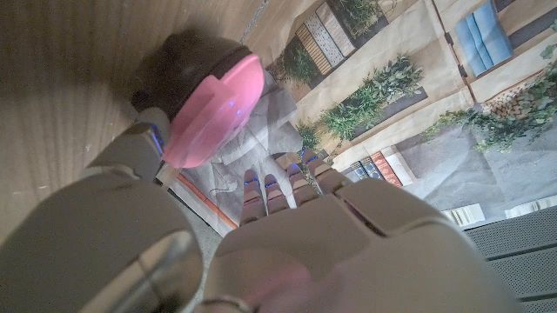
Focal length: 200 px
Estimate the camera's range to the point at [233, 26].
222 mm

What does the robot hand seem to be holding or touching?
A pink and dark rounded object

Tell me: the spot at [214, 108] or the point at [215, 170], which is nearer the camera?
the spot at [214, 108]

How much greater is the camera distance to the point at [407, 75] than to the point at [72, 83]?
366 mm

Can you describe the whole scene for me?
A grey robotic hand reaches in from the bottom of the view, with a rounded pink and dark object by its fingers. Behind it are a brown wood-like surface and a creased printed sheet showing greenery and pale, building-like shapes. A dark grey perforated or textured surface shows at the lower right.

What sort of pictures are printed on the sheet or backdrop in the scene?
It is printed with images of leafy green plants and pale, building-like shapes.

